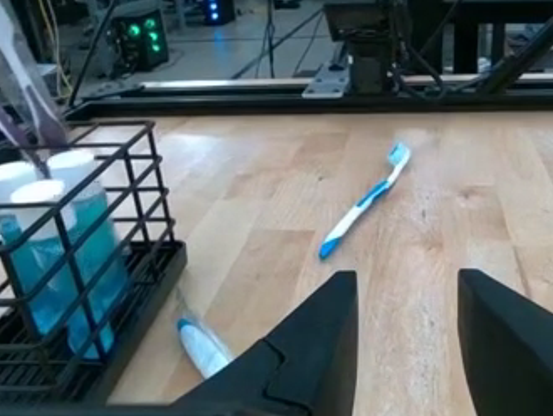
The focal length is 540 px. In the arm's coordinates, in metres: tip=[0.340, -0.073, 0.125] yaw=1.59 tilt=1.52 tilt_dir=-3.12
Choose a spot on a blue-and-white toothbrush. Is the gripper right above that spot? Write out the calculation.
Blue-and-white toothbrush: pixel (399, 156)
Where the gripper would land: below the image
Error right in the image ≈ 0.028 m
Error up in the image ≈ 0.385 m
Image right, in the arm's axes = (cos(yaw), sin(yaw)) = (cos(1.59), sin(1.59)) = (-0.019, 1.000)
Image up, in the arm's axes = (-sin(yaw), cos(yaw)) = (-1.000, -0.019)
Move = error right × image right + error up × image up = 0.028 × (-0.019, 1.000) + 0.385 × (-1.000, -0.019) = (-0.386, 0.021) m
Goal = tip + move = (0.340, -0.073) + (-0.386, 0.021) = (-0.046, -0.052) m
Distance to move = √((-0.386)² + 0.021²) = 0.387 m
Lined up (within 0.02 m)? 0.387 ≥ 0.02, so no
